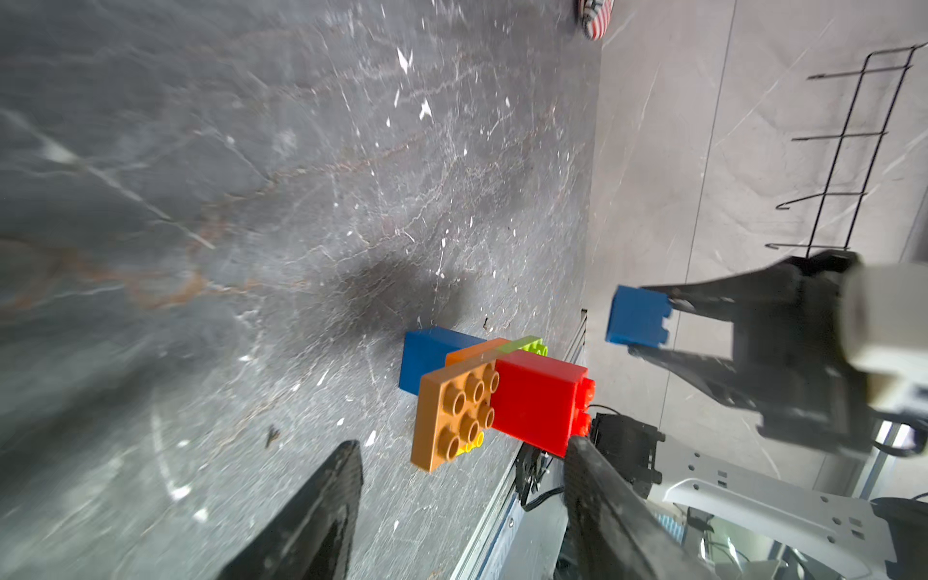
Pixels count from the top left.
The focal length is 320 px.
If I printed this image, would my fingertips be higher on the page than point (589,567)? Yes.
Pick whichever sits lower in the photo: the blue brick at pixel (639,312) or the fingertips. The fingertips are lower in the photo.
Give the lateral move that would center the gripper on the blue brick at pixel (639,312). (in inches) Something like 4.3in to the right.
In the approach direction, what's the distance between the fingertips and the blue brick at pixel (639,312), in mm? 105mm or so.
